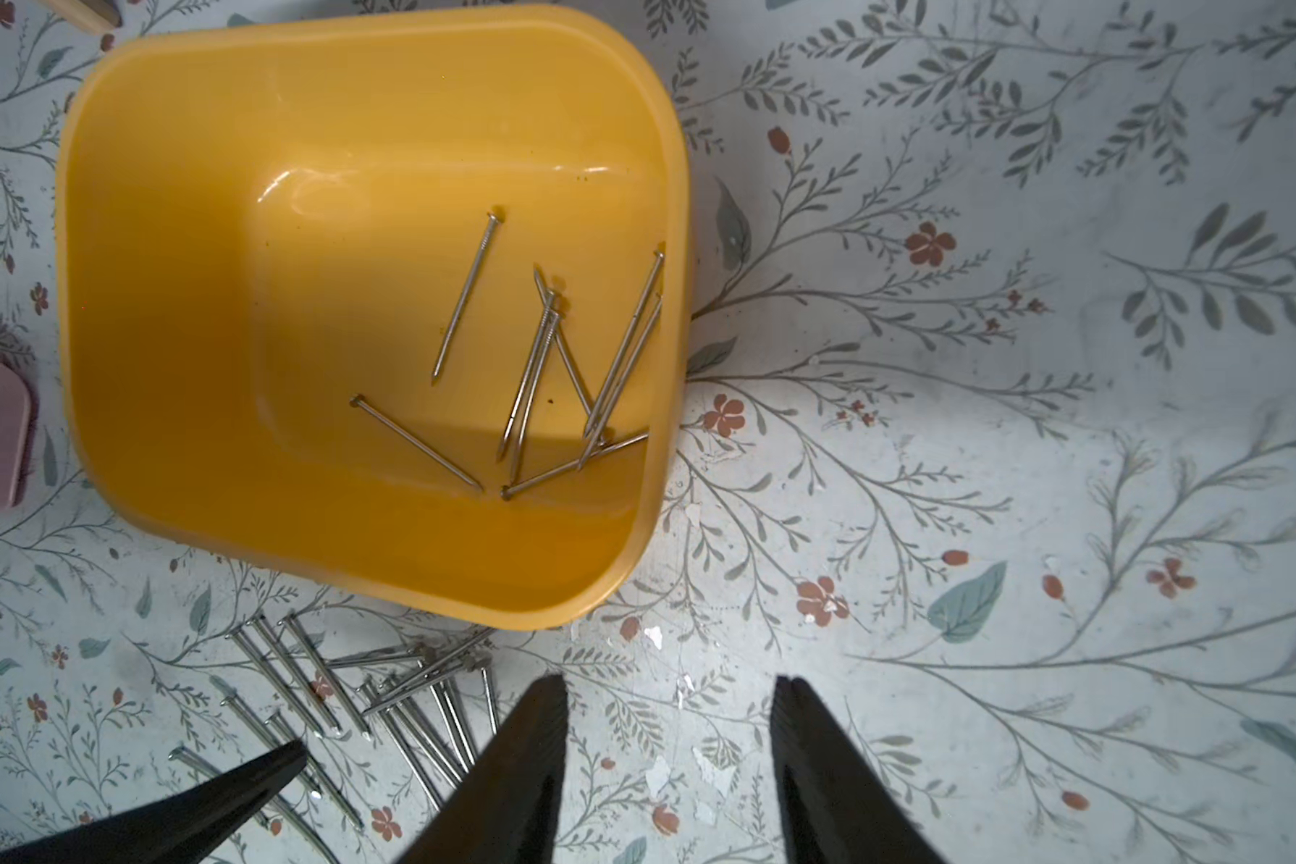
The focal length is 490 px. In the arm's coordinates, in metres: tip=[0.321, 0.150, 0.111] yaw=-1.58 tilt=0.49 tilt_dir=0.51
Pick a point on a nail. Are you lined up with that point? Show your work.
Nail: at (359, 403)
Spot straight below the gripper: (744, 549)
Error right in the picture ≈ -0.181 m
Error up in the picture ≈ 0.053 m
Picture right, in the arm's axes = (cos(yaw), sin(yaw)) = (cos(-1.58), sin(-1.58)) = (-0.009, -1.000)
Picture up, in the arm's axes = (-sin(yaw), cos(yaw)) = (1.000, -0.009)
Move = error right × picture right + error up × picture up = -0.181 × (-0.009, -1.000) + 0.053 × (1.000, -0.009) = (0.055, 0.181) m
Target = tip + move = (0.321, 0.150) + (0.055, 0.181) = (0.376, 0.331) m
Distance to move = √(0.055² + 0.181²) = 0.189 m
Lined up (within 0.02 m)? 0.189 ≥ 0.02, so no
